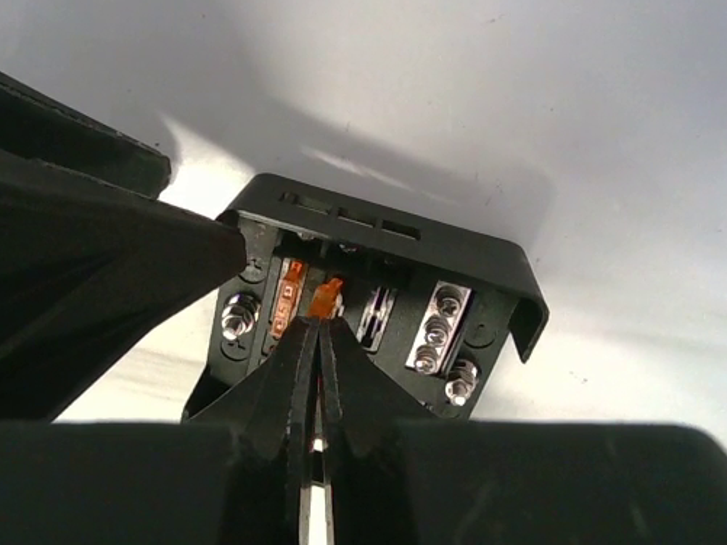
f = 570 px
Q: The surface at 274,32 is how far from the camera?
A: roughly 14.8cm
Q: Work out how far the surface at 634,76 is from the camera's viewpoint.
A: roughly 14.7cm
Q: Between the surface at 150,412 and the surface at 248,396, what's closest to the camera?
A: the surface at 248,396
Q: Depth to the surface at 173,350, please.
A: roughly 20.1cm
Q: What distance is the surface at 273,332 from the camera at?
A: roughly 16.0cm
Q: How far do you reckon the surface at 273,332 is from the surface at 225,61?
A: roughly 7.6cm
